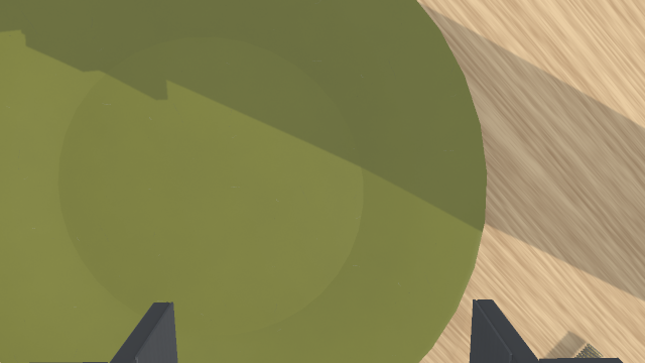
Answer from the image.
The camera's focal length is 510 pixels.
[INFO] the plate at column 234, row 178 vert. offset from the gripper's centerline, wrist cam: 1.6 cm up
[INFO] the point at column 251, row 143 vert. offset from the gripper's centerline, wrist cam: 3.4 cm up
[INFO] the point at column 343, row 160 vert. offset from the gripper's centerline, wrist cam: 2.5 cm up
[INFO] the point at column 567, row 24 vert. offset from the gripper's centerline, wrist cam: 9.1 cm up
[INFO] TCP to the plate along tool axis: 12.9 cm
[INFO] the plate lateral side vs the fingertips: Left
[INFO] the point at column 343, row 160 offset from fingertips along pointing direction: 12.9 cm
